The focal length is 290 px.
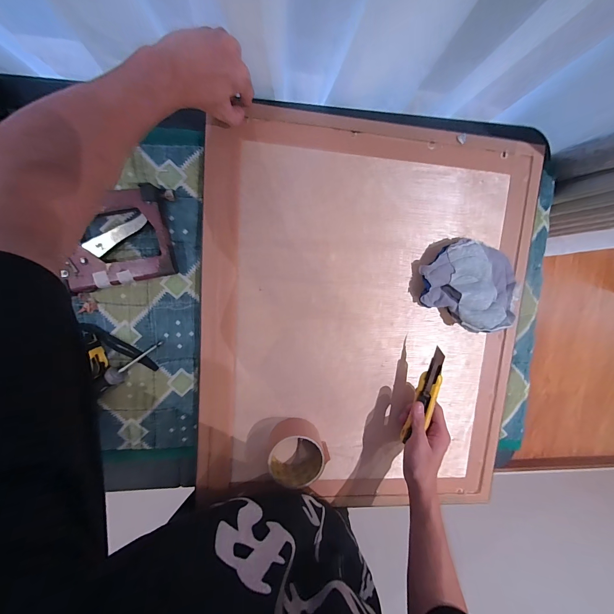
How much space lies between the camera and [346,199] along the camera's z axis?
414 millimetres

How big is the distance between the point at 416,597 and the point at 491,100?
0.758m

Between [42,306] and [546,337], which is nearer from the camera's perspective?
[42,306]

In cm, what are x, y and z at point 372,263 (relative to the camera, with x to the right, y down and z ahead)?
(10.1, -6.6, 43.7)

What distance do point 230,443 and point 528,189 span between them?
24.07 inches

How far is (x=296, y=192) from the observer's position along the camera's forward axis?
1.325 feet

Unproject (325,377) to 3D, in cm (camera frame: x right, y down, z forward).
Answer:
(2.9, 11.1, 45.4)

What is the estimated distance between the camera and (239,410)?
44.2 cm

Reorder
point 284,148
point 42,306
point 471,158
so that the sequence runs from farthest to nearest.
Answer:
point 471,158 → point 284,148 → point 42,306

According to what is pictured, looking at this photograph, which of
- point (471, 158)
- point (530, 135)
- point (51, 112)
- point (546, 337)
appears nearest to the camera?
point (51, 112)

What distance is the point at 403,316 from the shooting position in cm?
45.1

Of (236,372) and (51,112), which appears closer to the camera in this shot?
(51,112)

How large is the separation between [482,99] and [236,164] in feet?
1.477

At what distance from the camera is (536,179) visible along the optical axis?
44.5 cm

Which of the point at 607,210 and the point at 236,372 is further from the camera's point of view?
the point at 607,210

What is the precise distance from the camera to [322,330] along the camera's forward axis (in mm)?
444

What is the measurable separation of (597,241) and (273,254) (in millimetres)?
938

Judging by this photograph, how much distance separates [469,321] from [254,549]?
390mm

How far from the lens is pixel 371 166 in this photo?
0.413 m

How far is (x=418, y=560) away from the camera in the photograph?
1.227 ft

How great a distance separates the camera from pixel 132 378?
42.6 centimetres

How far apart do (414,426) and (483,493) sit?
0.806 feet

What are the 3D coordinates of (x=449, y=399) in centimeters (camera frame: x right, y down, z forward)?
(24.1, 15.7, 48.5)
